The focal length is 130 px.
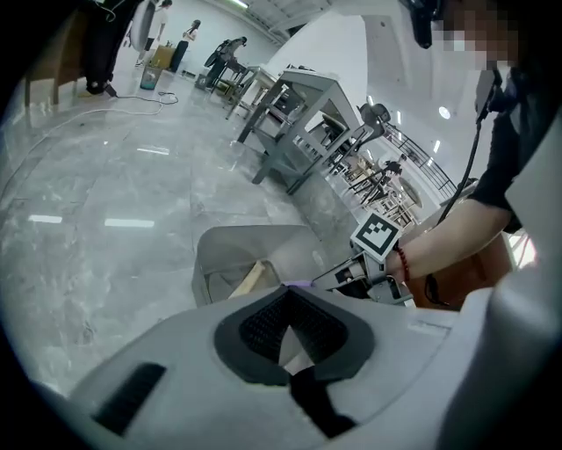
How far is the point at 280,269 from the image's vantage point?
0.556 metres

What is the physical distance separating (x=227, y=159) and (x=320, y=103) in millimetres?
667

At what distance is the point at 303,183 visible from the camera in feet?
3.456

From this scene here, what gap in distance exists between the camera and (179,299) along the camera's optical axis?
268 millimetres

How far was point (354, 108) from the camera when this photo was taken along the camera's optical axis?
0.605 meters

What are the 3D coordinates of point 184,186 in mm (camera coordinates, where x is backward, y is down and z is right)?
(-483, -147, -434)

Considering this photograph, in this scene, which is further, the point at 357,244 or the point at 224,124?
the point at 224,124

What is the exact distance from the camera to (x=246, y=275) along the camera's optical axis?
1.435 feet

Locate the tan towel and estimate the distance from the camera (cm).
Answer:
(253,280), 43.5 cm

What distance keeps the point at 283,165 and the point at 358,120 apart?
23.63 inches

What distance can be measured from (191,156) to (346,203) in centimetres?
103.8

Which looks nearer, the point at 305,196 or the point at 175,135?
the point at 175,135

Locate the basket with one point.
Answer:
(220, 256)

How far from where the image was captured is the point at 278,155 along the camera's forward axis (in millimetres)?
740

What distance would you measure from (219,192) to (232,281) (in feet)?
1.391

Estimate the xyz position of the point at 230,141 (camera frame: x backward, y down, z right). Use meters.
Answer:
(-1.021, -0.698, -0.486)

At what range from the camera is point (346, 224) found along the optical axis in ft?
2.712

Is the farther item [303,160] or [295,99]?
[295,99]

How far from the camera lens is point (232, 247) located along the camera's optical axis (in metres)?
0.318
